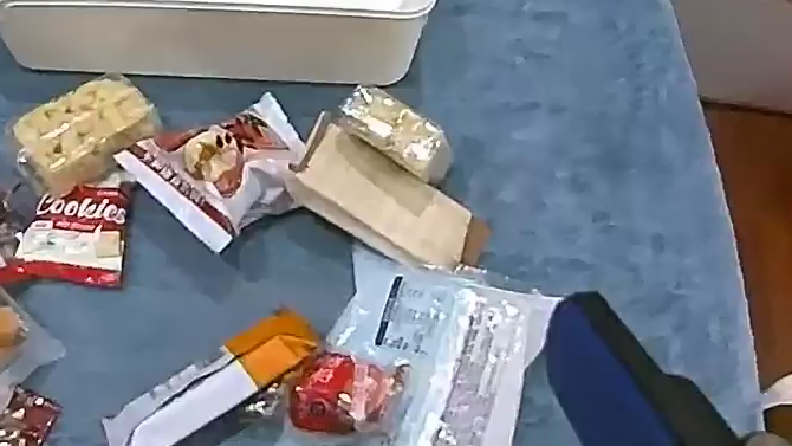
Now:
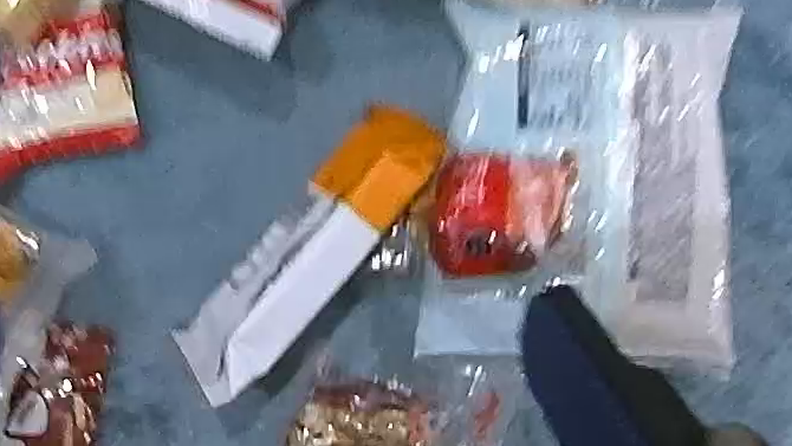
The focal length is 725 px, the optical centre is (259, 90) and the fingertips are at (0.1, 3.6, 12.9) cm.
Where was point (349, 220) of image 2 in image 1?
[239, 373]
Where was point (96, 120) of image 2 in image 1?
[93, 262]
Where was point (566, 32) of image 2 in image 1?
[427, 289]
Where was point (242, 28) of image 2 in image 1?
[208, 231]
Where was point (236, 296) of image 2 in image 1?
[151, 401]
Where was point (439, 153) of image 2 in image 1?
[314, 346]
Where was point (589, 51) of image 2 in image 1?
[439, 304]
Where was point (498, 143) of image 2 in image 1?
[357, 350]
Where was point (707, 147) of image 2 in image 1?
[509, 388]
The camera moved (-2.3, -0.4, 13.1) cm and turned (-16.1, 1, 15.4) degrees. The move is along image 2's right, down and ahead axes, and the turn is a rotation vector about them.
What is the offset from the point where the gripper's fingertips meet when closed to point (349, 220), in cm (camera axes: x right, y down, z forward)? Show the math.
Same point in image 1: (239, 373)
Lens distortion: small
Without the rotation = (239, 373) rotated by (16.1, -1, -15.4) degrees = (273, 156)
Shift in x = 273 - 349 = -76 px
Pixels from centre = 273 - 259 = 14 px
Depth = (focal length × move right - pixels from centre × move ahead) / shift = (725 × (-2.3) - 14 × 13.1) / (-76) = (-1667.5 - 183.4) / (-76) = -1850.9 / (-76) = 24.4 cm
Right of the camera = (x - centre x) × depth / focal length = (349 - 259) × 24.4 / 725 = 3.0 cm
Down from the camera = (y - centre y) × depth / focal length = (220 - 90) × 24.4 / 725 = 4.4 cm
Offset = (right, down, depth) - fingertips = (3.0, 4.4, 24.4) - (0.1, 3.6, 12.9) = (2.9, 0.8, 11.5) cm
If I closed now, would that point be between the fingertips? no
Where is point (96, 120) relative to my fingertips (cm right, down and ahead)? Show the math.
Same point in image 1: (93, 262)
Lens distortion: too large to triangulate
Estimated depth ≈ 30.6 cm
Right of the camera = (x - centre x) × depth / focal length = (96 - 259) × 30.6 / 725 = -6.9 cm
Down from the camera = (y - centre y) × depth / focal length = (120 - 90) × 30.6 / 725 = 1.3 cm
Offset = (right, down, depth) - fingertips = (-6.9, 1.3, 30.6) - (0.1, 3.6, 12.9) = (-7.0, -2.3, 17.7) cm
If I closed now, would that point be between the fingertips? no
